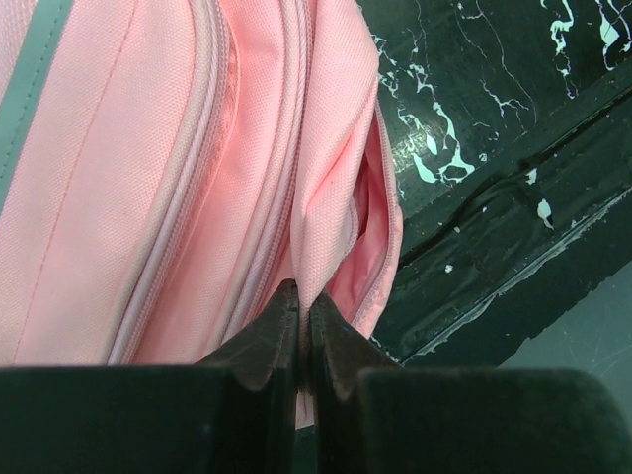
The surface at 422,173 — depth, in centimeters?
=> Roughly 31.0 centimeters from the viewpoint.
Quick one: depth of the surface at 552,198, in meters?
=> Approximately 0.338 meters.
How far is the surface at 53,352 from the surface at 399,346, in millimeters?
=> Straight line: 232 millimeters.
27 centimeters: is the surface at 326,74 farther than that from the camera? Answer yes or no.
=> No
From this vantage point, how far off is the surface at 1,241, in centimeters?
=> 20.3 centimeters, roughly.
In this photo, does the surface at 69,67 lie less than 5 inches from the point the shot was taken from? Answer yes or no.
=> No
